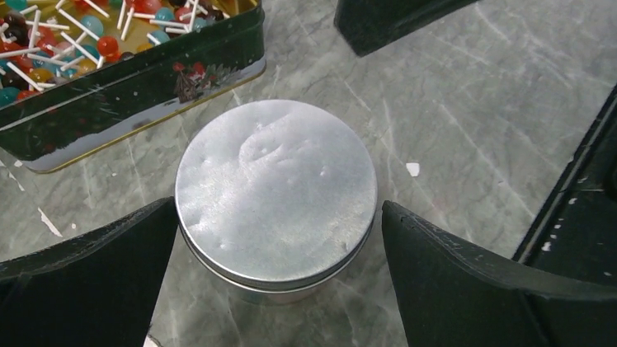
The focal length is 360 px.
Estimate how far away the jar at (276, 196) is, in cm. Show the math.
True span ≈ 8.2 cm
Opposite edges: (206, 126), (346, 266)
Span in the image = sqrt((346 - 206)^2 + (266 - 126)^2) = 198 px
Depth = focal length * true span / span in the image = 360 * 8.2 / 198 = 14.9 cm
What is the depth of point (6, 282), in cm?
6.3
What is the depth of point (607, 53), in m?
0.277
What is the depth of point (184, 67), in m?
0.212
